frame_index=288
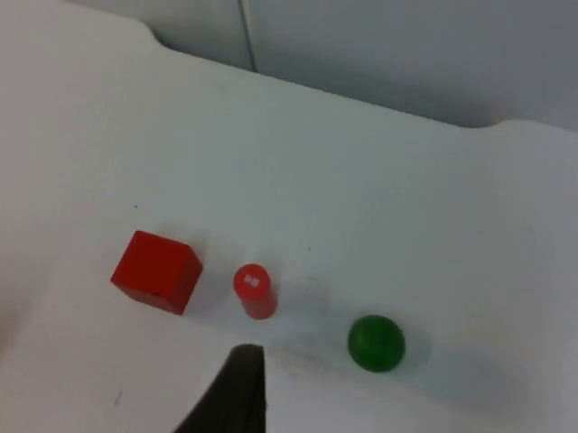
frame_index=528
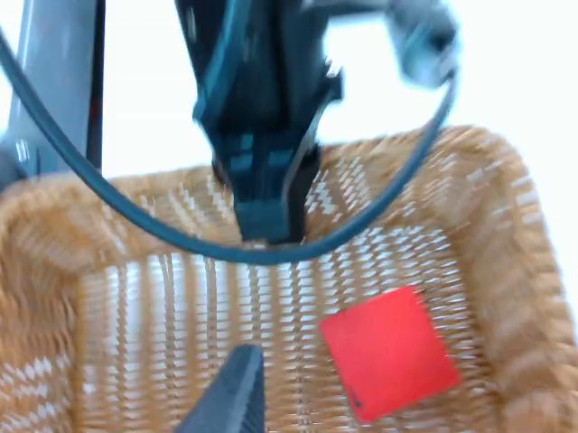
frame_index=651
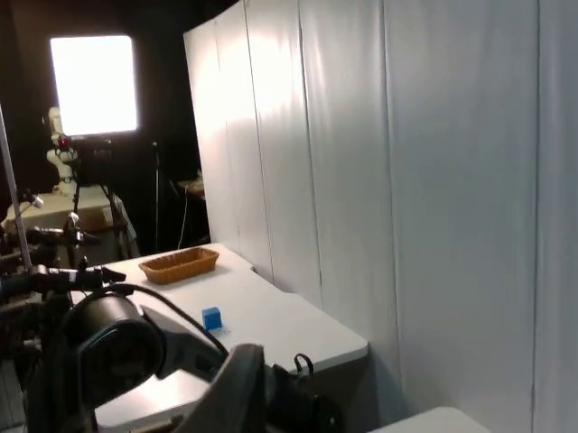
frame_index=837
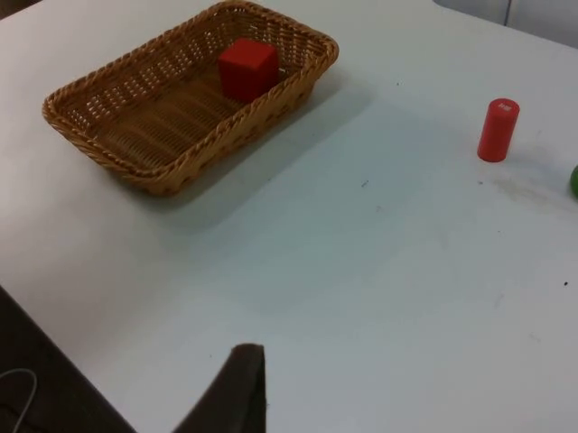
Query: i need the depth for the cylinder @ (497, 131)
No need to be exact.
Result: around 54 cm
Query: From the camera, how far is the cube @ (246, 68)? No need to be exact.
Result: around 60 cm
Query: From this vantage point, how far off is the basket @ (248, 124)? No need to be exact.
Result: around 58 cm
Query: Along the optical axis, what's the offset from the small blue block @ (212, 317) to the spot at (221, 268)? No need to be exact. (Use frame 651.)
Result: around 60 cm
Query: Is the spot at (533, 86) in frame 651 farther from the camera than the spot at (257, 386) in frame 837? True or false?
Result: true
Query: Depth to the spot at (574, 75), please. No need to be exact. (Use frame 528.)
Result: around 53 cm
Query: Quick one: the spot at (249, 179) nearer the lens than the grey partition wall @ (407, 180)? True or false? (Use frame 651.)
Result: false
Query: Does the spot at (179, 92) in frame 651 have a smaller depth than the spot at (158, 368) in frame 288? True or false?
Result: false
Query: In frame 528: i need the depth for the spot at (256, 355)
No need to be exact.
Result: around 11 cm
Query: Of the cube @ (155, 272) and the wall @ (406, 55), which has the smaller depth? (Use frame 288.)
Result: the cube
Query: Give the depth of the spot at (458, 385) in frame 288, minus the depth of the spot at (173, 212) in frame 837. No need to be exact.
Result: -12 cm
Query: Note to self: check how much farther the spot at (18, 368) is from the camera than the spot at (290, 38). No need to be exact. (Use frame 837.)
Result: around 54 cm
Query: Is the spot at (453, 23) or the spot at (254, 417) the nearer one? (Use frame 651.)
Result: the spot at (254, 417)
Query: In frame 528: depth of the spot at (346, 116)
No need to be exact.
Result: around 52 cm
